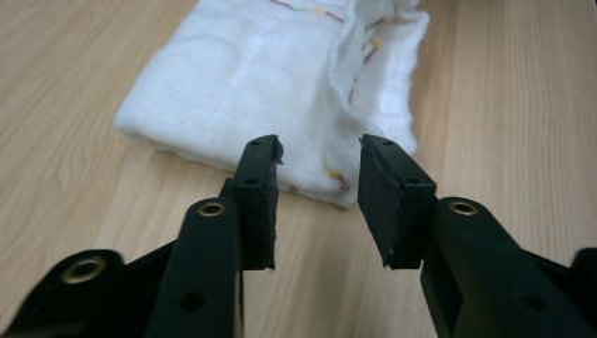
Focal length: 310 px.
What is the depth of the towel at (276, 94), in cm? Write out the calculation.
True span: about 13.4 cm
Endpoints: (136, 82), (408, 106)
Span in pixels = sqrt((408 - 136)^2 + (106 - 82)^2) = 273 px
Distance = focal length * true span / span in pixels = 310 * 13.4 / 273 = 15.2 cm
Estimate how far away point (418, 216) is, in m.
0.08
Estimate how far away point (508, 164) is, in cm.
14.9
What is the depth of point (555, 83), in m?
0.17
